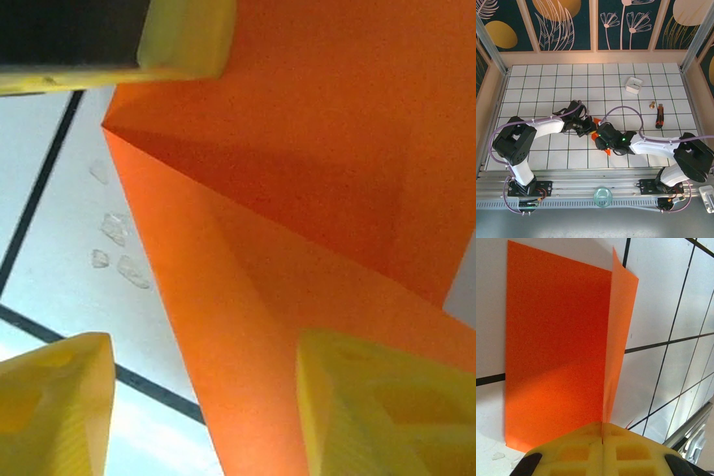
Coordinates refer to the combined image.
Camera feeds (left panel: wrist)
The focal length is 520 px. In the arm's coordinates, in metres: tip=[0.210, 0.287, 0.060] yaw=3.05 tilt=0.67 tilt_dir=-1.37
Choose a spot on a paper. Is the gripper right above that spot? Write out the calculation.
Paper: at (361, 73)
Where the gripper would land: (235, 330)
Offset right in the picture ≈ 0.035 m
Offset up in the picture ≈ 0.063 m
Picture right, in the arm's axes = (cos(yaw), sin(yaw)) = (cos(3.05), sin(3.05)) = (-0.996, 0.091)
Picture up, in the arm's axes = (-sin(yaw), cos(yaw)) = (-0.091, -0.996)
Move = offset right × picture right + offset up × picture up = 0.035 × (-0.996, 0.091) + 0.063 × (-0.091, -0.996) = (-0.041, -0.060) m
Target = tip + move = (0.210, 0.287) + (-0.041, -0.060) = (0.169, 0.227) m
Length of the move = √((-0.041)² + (-0.060)²) = 0.073 m
Lined up (within 0.02 m)? 0.073 ≥ 0.02, so no
